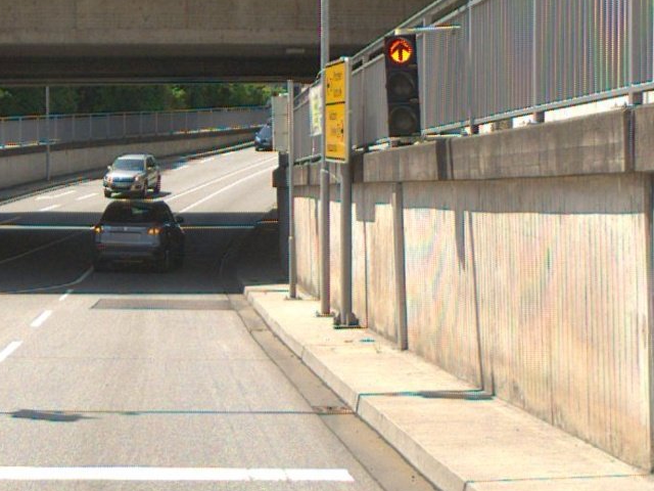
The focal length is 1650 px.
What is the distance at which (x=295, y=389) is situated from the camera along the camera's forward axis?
15.4m

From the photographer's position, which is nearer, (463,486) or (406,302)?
(463,486)

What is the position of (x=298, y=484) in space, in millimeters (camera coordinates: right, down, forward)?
(-173, 1361, 9923)

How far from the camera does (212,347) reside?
20271 millimetres

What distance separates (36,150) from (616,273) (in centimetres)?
6892

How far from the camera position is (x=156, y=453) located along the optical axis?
36.2ft

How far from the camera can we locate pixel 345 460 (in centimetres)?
1089

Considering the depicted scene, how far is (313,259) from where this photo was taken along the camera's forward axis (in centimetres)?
2932

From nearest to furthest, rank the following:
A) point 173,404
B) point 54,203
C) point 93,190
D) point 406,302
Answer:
point 173,404 → point 406,302 → point 54,203 → point 93,190

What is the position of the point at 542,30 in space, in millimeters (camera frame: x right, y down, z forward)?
(1561, -1493, 12177)

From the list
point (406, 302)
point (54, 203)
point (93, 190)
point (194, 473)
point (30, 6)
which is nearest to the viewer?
point (194, 473)

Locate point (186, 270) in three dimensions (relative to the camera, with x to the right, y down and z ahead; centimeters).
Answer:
(-324, 55, 3798)

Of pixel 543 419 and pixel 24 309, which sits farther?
pixel 24 309

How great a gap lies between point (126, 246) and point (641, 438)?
92.6ft

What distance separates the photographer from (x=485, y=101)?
1430 centimetres

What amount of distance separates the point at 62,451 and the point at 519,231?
3961 millimetres

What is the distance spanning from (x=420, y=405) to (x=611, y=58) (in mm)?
3346

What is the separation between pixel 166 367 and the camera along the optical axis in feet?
57.7

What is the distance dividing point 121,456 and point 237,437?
4.33ft

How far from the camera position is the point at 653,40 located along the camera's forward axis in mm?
9611

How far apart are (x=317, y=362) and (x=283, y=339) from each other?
3809 mm

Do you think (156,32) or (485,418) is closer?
(485,418)

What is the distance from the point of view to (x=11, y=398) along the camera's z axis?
14364 mm
